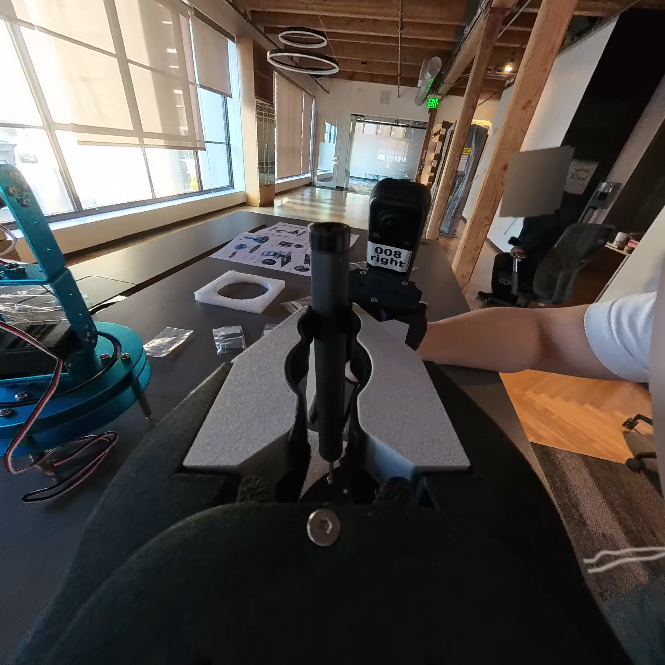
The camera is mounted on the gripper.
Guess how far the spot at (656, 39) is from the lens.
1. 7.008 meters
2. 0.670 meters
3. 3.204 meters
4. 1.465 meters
3.
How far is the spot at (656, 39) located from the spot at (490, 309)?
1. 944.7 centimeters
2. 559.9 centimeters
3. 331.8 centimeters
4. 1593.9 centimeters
2.
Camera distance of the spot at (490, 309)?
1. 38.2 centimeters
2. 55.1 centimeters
1.
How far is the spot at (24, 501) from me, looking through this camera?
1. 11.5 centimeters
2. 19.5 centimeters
2.
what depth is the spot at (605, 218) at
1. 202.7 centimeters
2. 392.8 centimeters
2.
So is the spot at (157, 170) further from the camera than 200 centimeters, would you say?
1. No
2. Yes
2.
